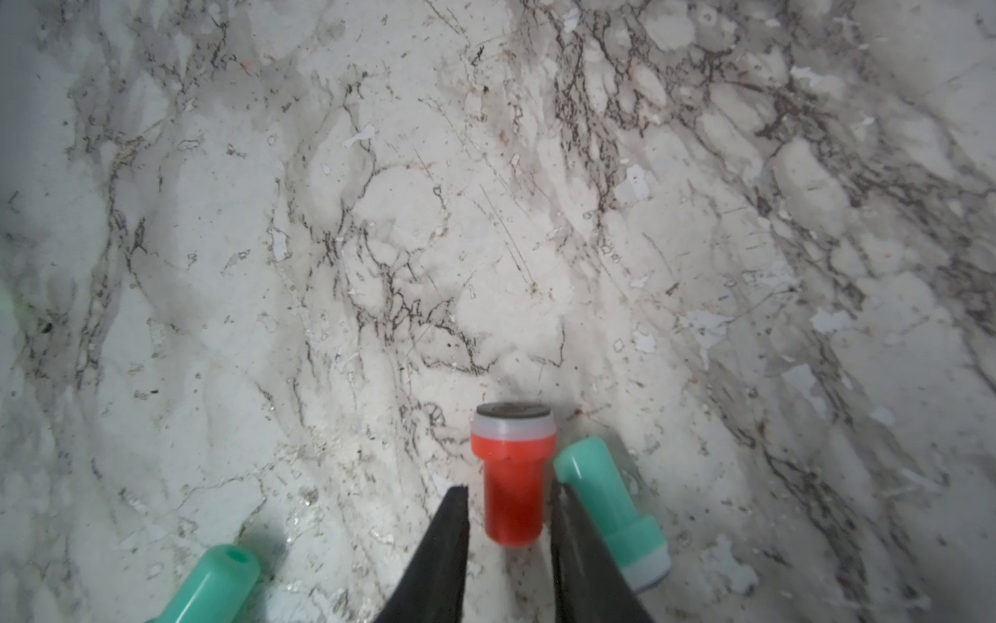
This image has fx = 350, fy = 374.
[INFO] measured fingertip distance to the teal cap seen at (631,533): 3.4 cm
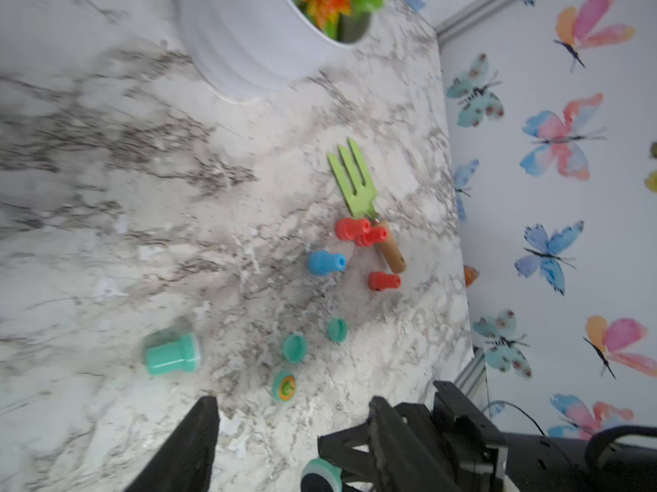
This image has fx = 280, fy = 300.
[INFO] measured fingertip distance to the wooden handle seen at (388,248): 33.0 cm
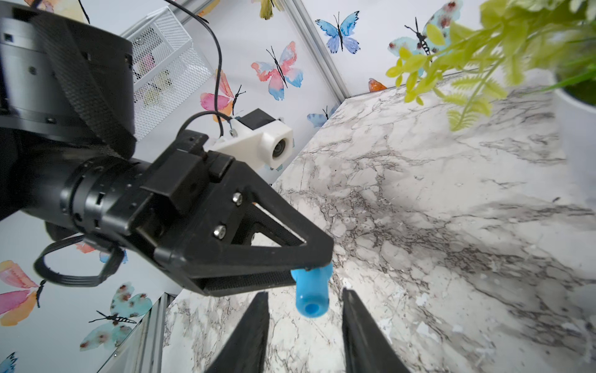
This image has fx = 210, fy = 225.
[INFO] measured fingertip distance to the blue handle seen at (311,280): 1.2 cm
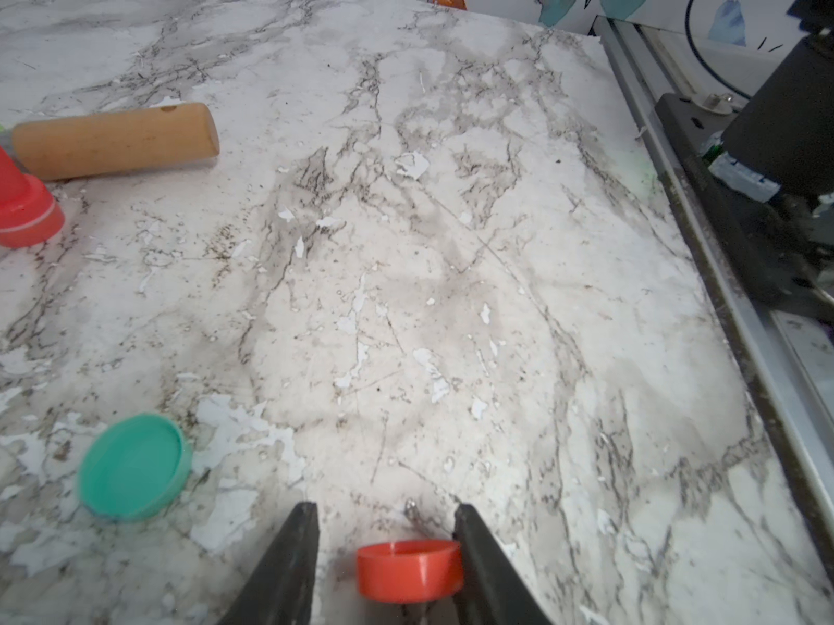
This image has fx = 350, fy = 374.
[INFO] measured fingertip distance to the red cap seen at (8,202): 17.3 cm
